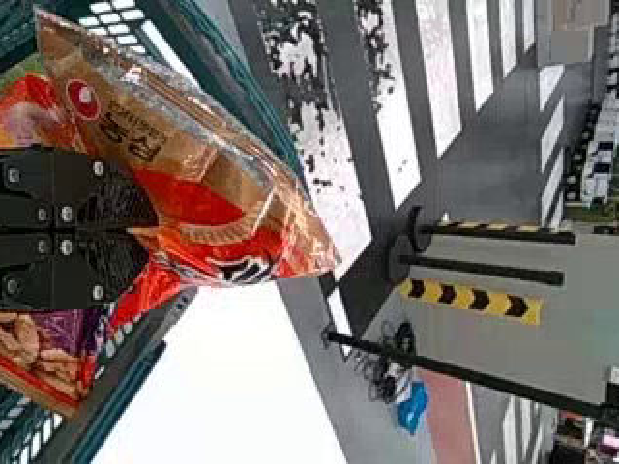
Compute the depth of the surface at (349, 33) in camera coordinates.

approx. 2.05 m

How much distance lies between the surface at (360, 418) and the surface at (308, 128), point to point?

approx. 1.72 m

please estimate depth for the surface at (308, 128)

approx. 1.86 m

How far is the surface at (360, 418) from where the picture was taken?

approx. 2.51 m

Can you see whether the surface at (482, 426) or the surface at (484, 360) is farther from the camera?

the surface at (482, 426)

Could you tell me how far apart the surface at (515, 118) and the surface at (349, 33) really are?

approx. 3.51 m

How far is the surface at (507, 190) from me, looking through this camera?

approx. 4.83 m

